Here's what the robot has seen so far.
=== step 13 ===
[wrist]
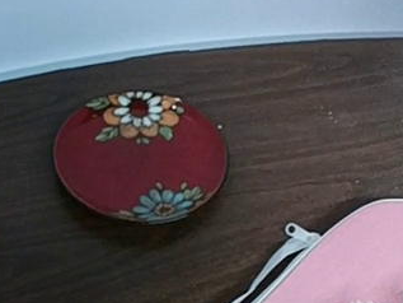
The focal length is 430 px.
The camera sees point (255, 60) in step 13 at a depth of 54.0 cm.
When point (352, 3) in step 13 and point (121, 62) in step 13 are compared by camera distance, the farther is point (352, 3) in step 13.
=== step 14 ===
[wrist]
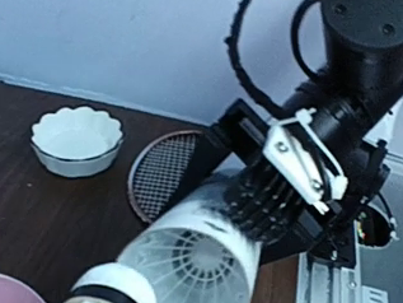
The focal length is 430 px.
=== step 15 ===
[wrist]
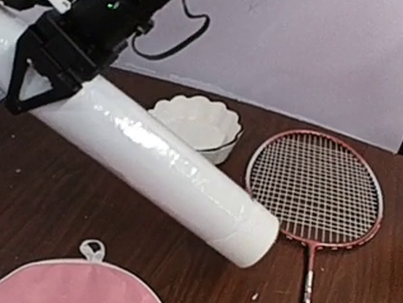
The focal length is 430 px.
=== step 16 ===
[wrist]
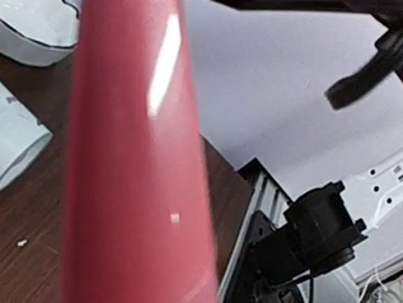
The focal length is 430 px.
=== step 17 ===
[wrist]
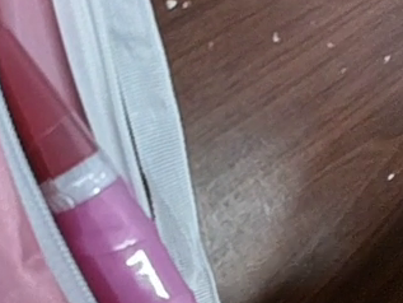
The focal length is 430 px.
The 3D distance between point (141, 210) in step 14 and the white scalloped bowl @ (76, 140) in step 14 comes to 17.0 cm.
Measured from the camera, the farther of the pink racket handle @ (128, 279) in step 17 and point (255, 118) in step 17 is point (255, 118) in step 17.
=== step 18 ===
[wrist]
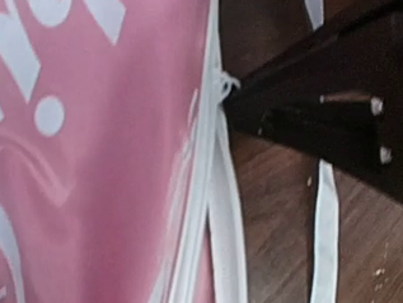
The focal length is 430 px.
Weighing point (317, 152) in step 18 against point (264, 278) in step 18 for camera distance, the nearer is point (317, 152) in step 18.
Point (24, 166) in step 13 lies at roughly 37.0 cm from the camera.
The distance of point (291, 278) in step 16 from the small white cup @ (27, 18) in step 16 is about 44.2 cm.
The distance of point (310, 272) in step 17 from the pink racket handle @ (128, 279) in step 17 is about 9.2 cm.
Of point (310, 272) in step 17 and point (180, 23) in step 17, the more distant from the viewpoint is point (310, 272) in step 17.
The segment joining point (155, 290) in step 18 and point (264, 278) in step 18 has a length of 5.4 cm.
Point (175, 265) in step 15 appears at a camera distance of 46.3 cm.
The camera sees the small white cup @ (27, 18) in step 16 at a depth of 47.4 cm.
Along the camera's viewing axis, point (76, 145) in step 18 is 13.4 cm out.
